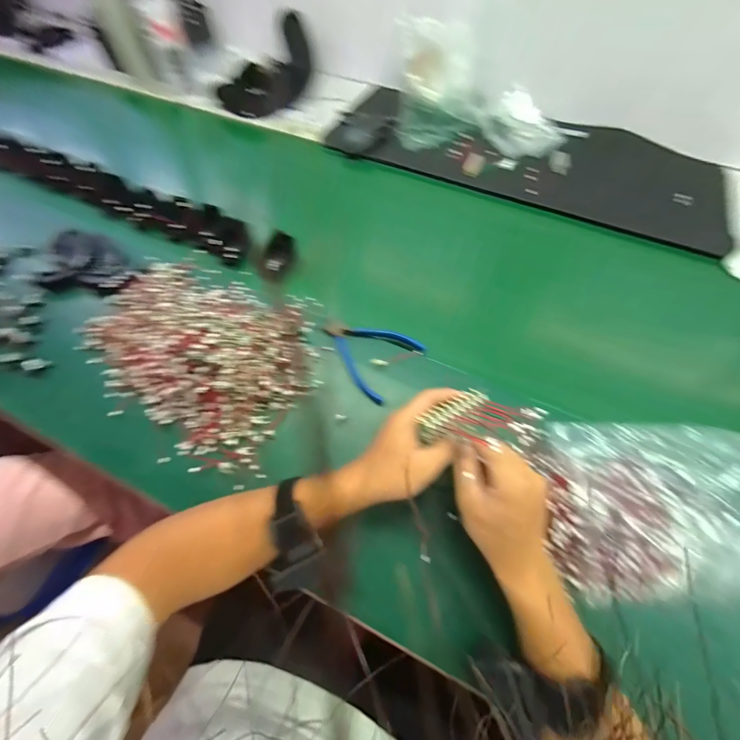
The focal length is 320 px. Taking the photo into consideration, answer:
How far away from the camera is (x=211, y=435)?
1.252 feet

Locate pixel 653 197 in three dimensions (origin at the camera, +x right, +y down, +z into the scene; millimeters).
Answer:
(650, -394, 730)

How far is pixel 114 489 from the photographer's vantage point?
0.598 m

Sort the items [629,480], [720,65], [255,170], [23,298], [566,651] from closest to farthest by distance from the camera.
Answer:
1. [566,651]
2. [629,480]
3. [23,298]
4. [720,65]
5. [255,170]

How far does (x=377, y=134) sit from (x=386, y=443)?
65.6cm

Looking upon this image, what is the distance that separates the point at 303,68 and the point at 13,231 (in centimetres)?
80.4

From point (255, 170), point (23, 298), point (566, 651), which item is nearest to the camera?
point (566, 651)

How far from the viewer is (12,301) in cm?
44.7

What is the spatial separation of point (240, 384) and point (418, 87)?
67.3 centimetres

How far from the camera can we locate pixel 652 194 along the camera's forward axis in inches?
28.76

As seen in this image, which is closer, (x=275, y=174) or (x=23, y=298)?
(x=23, y=298)

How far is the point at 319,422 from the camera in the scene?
1.264ft

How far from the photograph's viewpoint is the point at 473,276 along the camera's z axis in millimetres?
961

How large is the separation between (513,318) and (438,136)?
19.85 inches

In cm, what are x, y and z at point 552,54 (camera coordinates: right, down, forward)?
(42.0, -72.6, 73.5)

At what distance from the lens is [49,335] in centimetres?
45.5

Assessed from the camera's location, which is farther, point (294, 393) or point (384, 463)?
point (294, 393)

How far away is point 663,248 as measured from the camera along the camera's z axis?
0.687 metres

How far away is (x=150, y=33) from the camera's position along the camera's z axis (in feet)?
2.173

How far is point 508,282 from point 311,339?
712 millimetres

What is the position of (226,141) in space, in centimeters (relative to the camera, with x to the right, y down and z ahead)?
(-37.5, -59.7, 83.3)

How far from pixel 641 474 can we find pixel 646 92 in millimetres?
871

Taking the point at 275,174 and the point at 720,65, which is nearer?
the point at 720,65
